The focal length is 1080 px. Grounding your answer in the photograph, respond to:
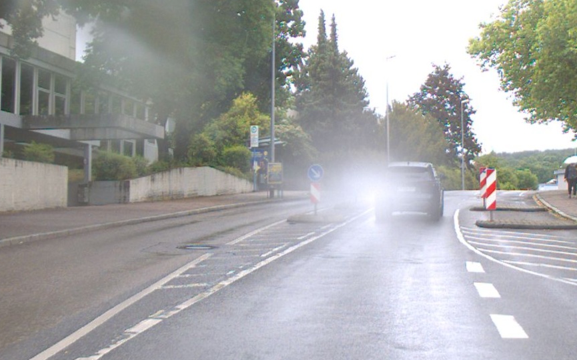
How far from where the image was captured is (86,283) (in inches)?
539

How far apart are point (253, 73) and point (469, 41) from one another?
15.8 m

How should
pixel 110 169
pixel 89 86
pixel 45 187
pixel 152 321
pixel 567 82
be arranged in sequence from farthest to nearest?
pixel 567 82 → pixel 89 86 → pixel 110 169 → pixel 45 187 → pixel 152 321

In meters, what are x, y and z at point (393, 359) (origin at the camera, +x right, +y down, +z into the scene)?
(0.84, 1.37, 8.64)

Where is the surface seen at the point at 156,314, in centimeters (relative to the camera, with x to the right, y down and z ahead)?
(-133, 129, 1092)

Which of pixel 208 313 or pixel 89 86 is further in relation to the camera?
pixel 89 86

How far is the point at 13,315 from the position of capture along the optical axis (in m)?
10.7

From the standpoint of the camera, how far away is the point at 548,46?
52176mm

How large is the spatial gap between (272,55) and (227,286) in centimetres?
3675

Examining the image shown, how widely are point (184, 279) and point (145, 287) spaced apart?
876mm

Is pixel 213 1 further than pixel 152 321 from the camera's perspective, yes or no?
Yes

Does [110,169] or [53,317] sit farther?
[110,169]

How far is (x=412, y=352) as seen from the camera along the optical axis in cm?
911

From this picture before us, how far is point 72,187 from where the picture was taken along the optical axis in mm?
39402

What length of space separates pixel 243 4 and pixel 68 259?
90.2ft

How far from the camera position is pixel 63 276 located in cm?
1446

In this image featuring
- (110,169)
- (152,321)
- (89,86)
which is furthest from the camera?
(89,86)

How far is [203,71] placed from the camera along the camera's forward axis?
4212 cm

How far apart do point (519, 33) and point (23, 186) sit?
110 ft

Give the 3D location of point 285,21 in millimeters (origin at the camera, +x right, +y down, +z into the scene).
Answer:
(-129, -7291, 51585)

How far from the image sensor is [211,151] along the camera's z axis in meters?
59.6

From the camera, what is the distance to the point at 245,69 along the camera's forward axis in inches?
1913

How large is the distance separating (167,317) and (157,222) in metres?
17.3
